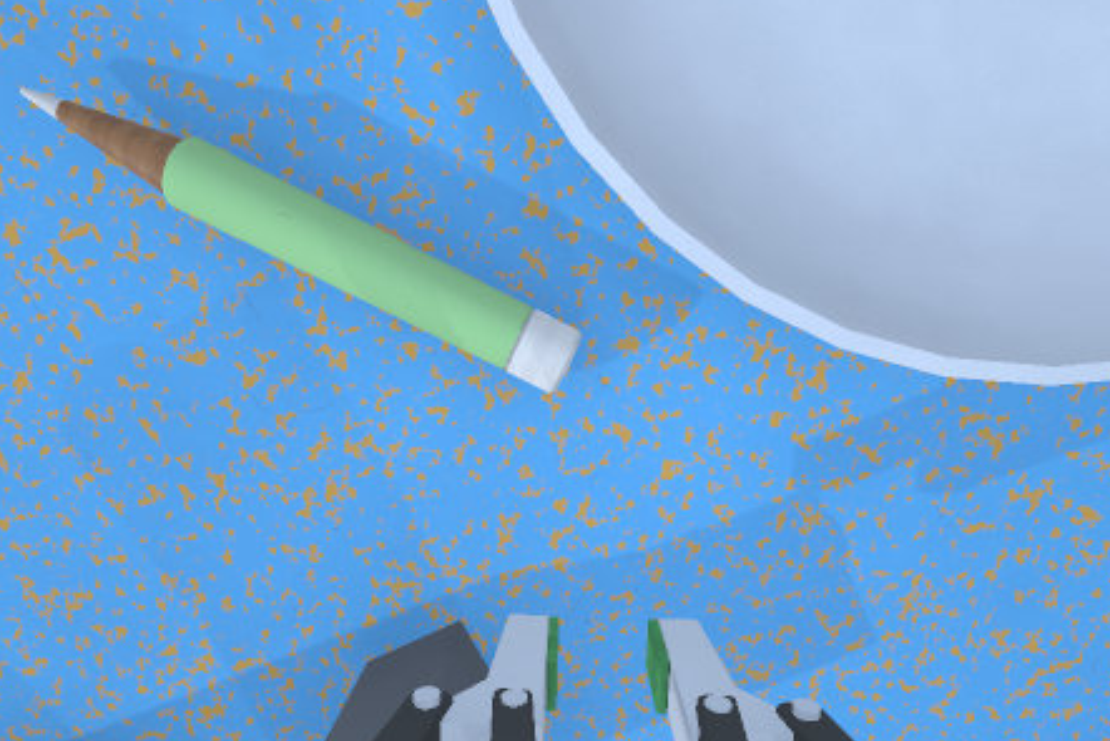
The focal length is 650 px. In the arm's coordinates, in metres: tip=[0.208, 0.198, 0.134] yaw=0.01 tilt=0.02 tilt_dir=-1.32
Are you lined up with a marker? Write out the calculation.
Marker: pixel (330, 244)
Where the gripper would land: (595, 575)
Offset right in the image ≈ -0.063 m
Offset up in the image ≈ 0.087 m
Image right, in the arm's axes = (cos(yaw), sin(yaw)) = (cos(0.01), sin(0.01)) = (1.000, 0.010)
Image up, in the arm's axes = (-sin(yaw), cos(yaw)) = (-0.010, 1.000)
Move = offset right · image right + offset up · image up = -0.063 · (1.000, 0.010) + 0.087 · (-0.010, 1.000) = (-0.064, 0.086) m
Target = tip + move = (0.208, 0.198) + (-0.064, 0.086) = (0.144, 0.284) m
Length of the move = √((-0.064)² + 0.086²) = 0.107 m
Lined up (within 0.02 m)? 0.107 ≥ 0.02, so no
